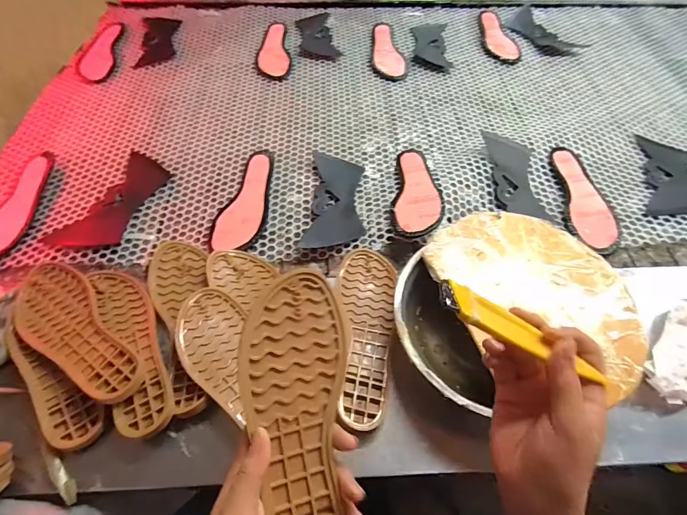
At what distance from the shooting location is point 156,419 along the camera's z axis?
374 mm

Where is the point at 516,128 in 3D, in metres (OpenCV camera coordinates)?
(0.336, -0.251, 0.721)

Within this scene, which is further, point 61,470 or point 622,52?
point 622,52

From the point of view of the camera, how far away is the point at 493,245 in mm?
449

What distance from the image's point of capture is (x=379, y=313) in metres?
0.470

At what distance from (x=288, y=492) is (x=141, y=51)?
38.50 inches

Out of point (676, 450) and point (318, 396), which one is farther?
point (676, 450)

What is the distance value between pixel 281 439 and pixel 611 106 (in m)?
0.907

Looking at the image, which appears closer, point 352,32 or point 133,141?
point 133,141

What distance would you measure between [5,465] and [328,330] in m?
0.344

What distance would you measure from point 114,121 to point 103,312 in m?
0.454

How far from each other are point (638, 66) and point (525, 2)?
32.7 cm

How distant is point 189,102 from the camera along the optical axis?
753 mm

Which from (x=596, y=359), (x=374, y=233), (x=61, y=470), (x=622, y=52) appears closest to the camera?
(x=596, y=359)

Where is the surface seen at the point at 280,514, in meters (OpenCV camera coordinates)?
(-0.044, 0.178, 0.256)

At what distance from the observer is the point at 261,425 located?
26.5 centimetres

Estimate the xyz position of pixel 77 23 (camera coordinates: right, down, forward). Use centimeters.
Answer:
(-42.3, -37.2, 58.9)

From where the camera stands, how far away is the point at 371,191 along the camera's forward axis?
62.9 cm

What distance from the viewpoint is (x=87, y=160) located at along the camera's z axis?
0.660m

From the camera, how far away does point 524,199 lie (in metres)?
0.618

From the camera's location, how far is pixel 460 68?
0.841m

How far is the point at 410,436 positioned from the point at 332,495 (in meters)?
0.146

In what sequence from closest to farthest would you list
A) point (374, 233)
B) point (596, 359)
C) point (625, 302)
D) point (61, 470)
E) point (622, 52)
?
point (596, 359) < point (61, 470) < point (625, 302) < point (374, 233) < point (622, 52)
